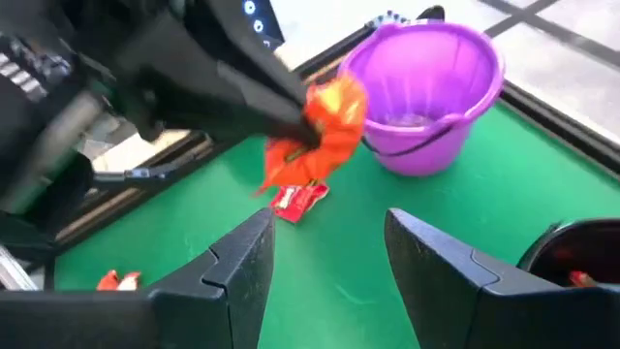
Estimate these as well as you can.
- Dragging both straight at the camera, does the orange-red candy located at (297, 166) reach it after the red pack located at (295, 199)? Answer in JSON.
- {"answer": "no"}
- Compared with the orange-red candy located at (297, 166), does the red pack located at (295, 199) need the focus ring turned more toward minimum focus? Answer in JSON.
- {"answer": "no"}
